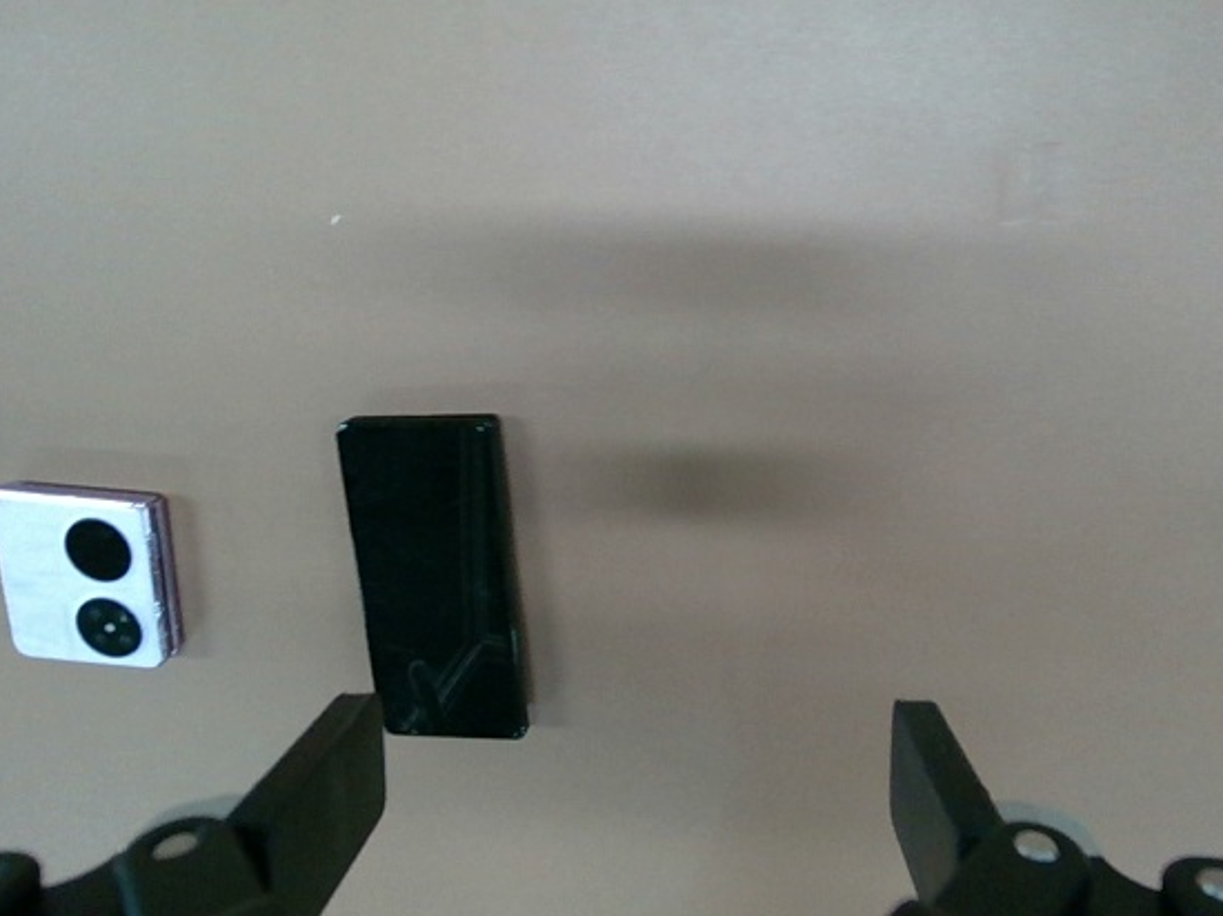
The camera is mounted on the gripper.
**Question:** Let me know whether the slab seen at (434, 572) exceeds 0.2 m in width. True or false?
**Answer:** false

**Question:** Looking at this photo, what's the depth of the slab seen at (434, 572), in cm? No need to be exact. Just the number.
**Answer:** 38

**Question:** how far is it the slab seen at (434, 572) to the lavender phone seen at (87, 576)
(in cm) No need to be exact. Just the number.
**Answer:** 17

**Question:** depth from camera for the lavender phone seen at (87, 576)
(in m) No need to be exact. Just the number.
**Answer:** 0.39

